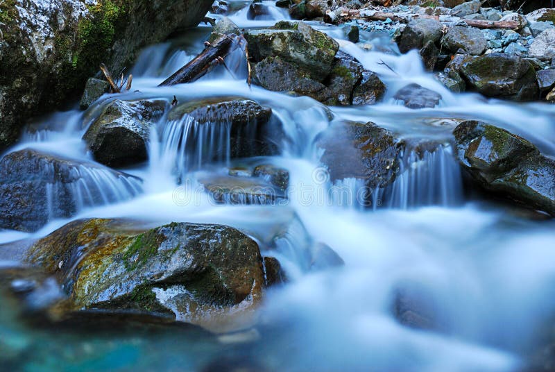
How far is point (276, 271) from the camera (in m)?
3.37
